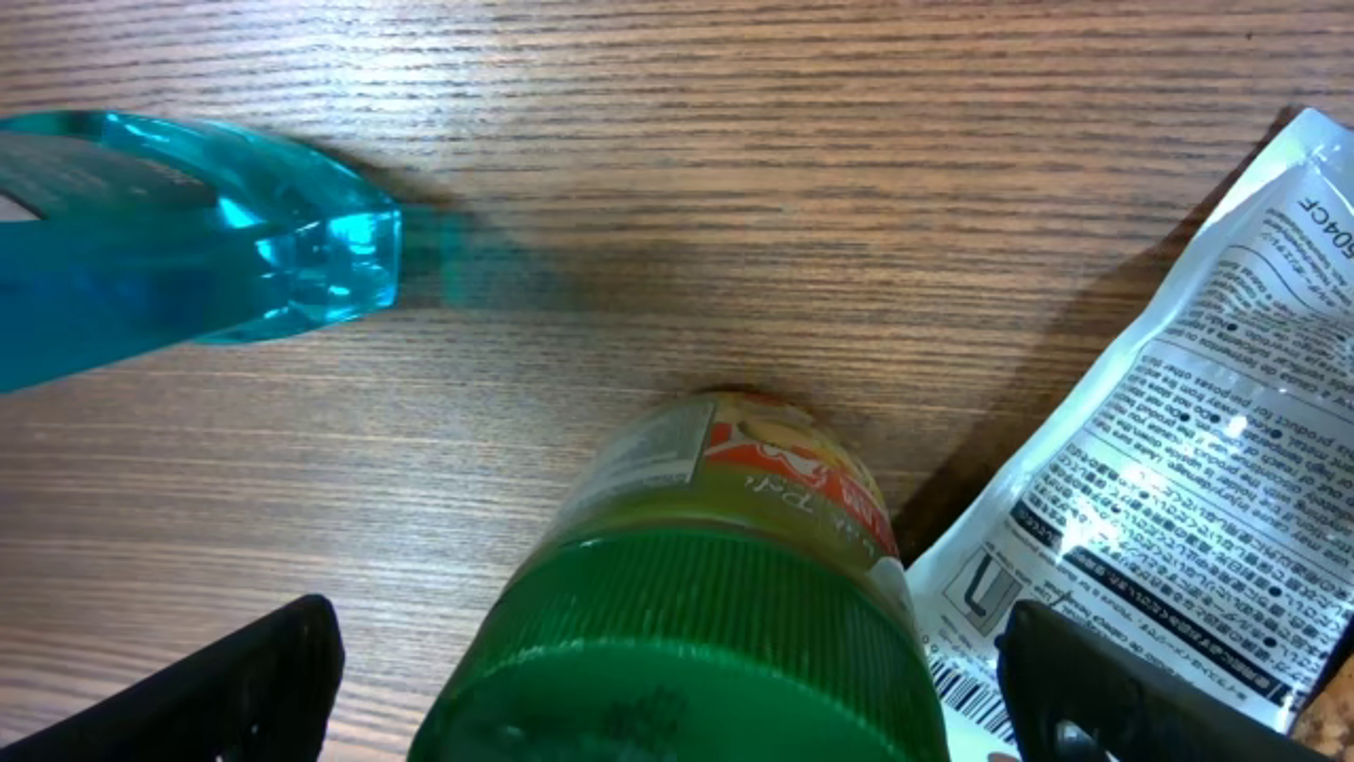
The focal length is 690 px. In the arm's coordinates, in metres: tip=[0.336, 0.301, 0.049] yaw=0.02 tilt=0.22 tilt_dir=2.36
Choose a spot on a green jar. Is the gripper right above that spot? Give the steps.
Green jar: pixel (699, 636)
Where the gripper would land: (712, 464)
Gap right in the picture ≈ 0.006 m
Gap up in the picture ≈ 0.016 m (measured in the arm's xy plane; from this camera angle, the point appears below the landing spot)
Picture right, in the arm's axes = (cos(yaw), sin(yaw)) = (cos(0.02), sin(0.02)) = (1.000, 0.020)
Picture up, in the arm's axes = (-sin(yaw), cos(yaw)) = (-0.020, 1.000)
Move = gap right * picture right + gap up * picture up = 0.006 * (1.000, 0.020) + 0.016 * (-0.020, 1.000) = (0.006, 0.016) m
New position = tip + move = (0.336, 0.301) + (0.006, 0.016) = (0.342, 0.317) m
Distance to move = sqrt(0.006^2 + 0.016^2) = 0.017 m
Lined up (within 0.02 m)? 0.017 < 0.02, so yes
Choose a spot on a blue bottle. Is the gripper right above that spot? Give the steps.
Blue bottle: pixel (195, 231)
Where the gripper would land: (712, 464)
Gap right in the picture ≈ -0.073 m
Gap up in the picture ≈ 0.052 m
Picture right, in the arm's axes = (cos(yaw), sin(yaw)) = (cos(0.02), sin(0.02)) = (1.000, 0.020)
Picture up, in the arm's axes = (-sin(yaw), cos(yaw)) = (-0.020, 1.000)
Move = gap right * picture right + gap up * picture up = -0.073 * (1.000, 0.020) + 0.052 * (-0.020, 1.000) = (-0.074, 0.051) m
New position = tip + move = (0.336, 0.301) + (-0.074, 0.051) = (0.262, 0.352) m
Distance to move = sqrt((-0.074)^2 + 0.051^2) = 0.090 m
Lined up (within 0.02 m)? 0.090 >= 0.02, so no
